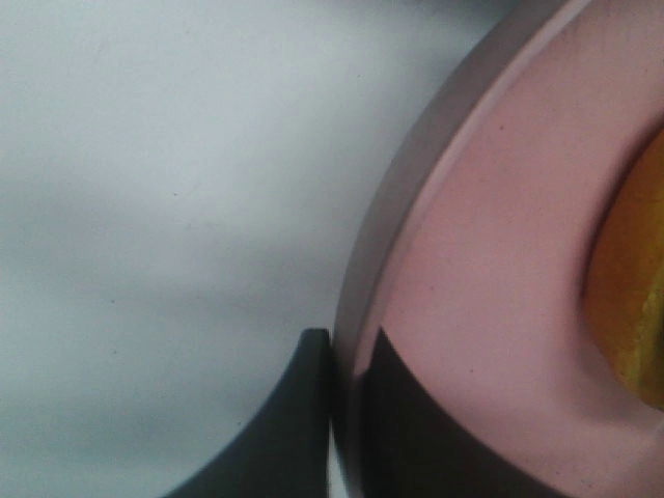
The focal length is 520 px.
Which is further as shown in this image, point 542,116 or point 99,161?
point 99,161

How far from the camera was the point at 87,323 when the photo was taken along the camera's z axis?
18.9 cm

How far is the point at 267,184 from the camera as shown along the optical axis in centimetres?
21.0

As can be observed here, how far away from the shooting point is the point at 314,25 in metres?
0.203

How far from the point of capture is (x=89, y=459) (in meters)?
0.198

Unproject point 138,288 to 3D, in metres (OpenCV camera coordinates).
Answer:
(-0.072, 0.022, 0.195)

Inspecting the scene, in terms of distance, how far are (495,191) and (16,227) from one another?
0.494 ft

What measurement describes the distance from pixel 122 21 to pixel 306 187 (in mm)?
90

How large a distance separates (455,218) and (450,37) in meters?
0.145

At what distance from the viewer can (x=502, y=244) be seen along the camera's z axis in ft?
0.430

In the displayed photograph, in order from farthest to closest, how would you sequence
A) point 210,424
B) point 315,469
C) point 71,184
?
point 210,424 > point 71,184 > point 315,469

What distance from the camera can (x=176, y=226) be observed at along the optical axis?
0.646 feet

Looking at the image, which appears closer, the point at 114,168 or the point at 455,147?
the point at 455,147

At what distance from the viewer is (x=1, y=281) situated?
0.173 meters

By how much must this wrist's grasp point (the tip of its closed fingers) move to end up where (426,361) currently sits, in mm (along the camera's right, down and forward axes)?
(19, -6, 14)

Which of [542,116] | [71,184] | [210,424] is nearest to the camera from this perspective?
[542,116]

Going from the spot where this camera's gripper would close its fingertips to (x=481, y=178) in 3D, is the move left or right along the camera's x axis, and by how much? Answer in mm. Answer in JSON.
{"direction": "right", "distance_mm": 29}

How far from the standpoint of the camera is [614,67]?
12.0 cm

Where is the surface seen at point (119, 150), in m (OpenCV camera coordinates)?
(-0.074, -0.027, 0.181)

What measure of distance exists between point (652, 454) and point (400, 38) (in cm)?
18.0

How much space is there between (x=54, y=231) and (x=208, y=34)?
0.086 metres

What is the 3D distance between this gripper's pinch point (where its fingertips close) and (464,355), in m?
0.036

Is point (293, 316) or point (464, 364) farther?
point (293, 316)

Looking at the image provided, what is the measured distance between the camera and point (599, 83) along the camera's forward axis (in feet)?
0.398

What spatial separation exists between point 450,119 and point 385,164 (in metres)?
0.146

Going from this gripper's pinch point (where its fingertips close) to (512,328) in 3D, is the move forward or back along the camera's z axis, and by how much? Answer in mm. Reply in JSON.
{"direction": "forward", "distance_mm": 25}

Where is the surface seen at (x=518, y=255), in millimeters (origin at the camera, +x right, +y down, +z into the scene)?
(48, 7, 135)
